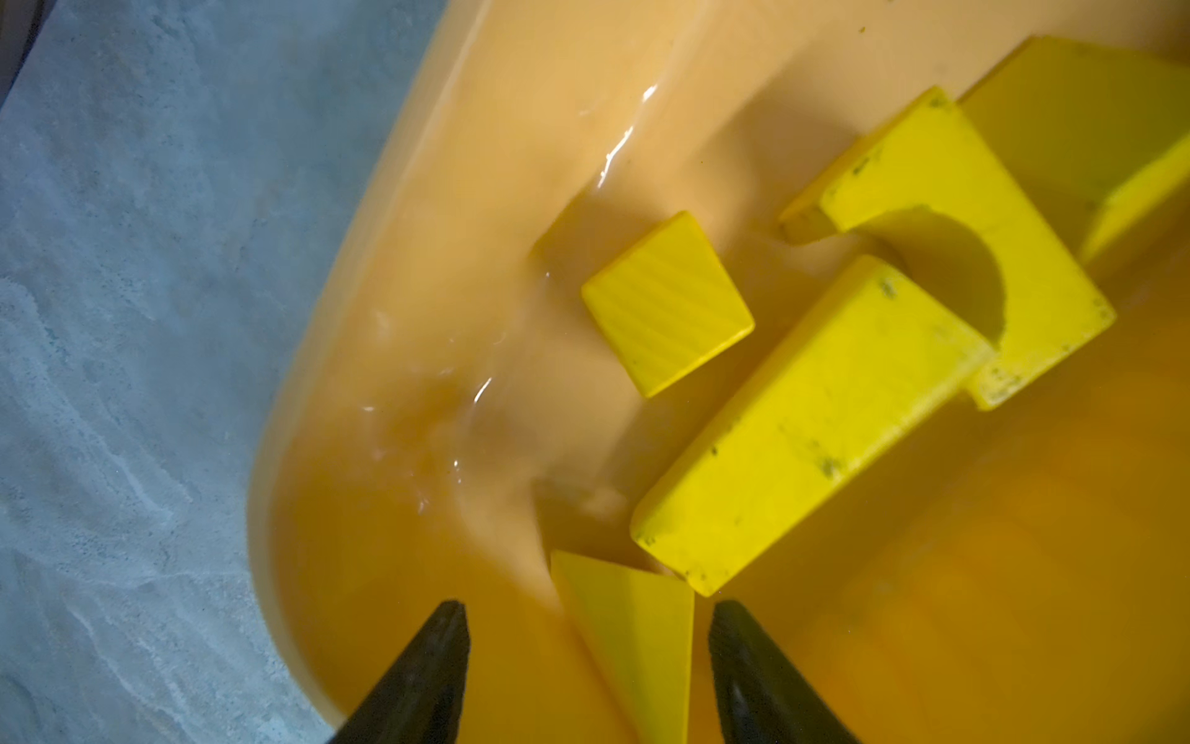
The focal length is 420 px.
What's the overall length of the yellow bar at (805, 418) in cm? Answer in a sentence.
I'd guess 8.6 centimetres.
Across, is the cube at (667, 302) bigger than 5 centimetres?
No
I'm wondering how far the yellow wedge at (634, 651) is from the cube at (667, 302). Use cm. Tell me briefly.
Approximately 8.8 centimetres.
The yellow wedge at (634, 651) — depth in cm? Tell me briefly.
11.4 centimetres from the camera.
